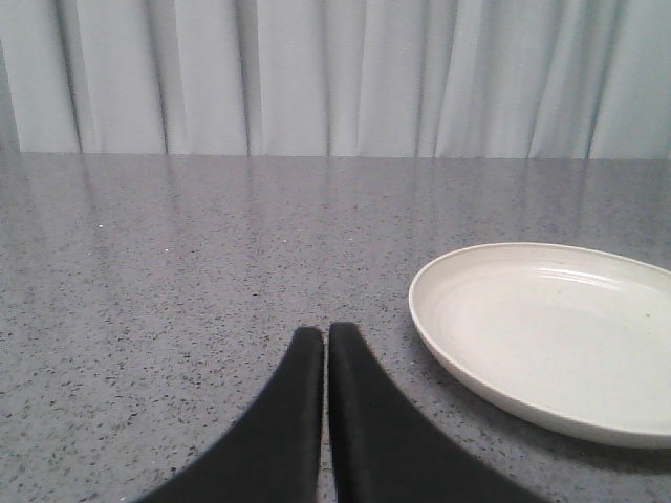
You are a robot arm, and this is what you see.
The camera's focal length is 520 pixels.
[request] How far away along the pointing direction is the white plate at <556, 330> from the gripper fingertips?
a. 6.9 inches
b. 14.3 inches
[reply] a. 6.9 inches
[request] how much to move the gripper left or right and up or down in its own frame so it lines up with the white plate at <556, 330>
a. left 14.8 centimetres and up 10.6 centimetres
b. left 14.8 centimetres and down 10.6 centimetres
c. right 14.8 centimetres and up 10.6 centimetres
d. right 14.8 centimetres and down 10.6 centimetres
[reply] d. right 14.8 centimetres and down 10.6 centimetres
